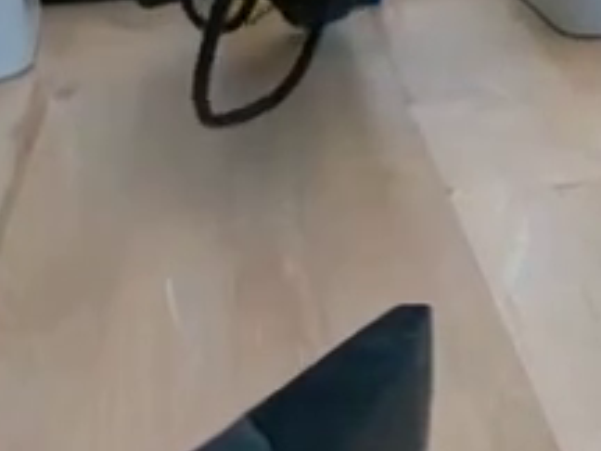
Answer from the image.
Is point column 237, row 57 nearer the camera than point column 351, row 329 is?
No.

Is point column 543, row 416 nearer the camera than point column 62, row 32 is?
Yes.

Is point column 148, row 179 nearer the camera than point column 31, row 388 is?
No.

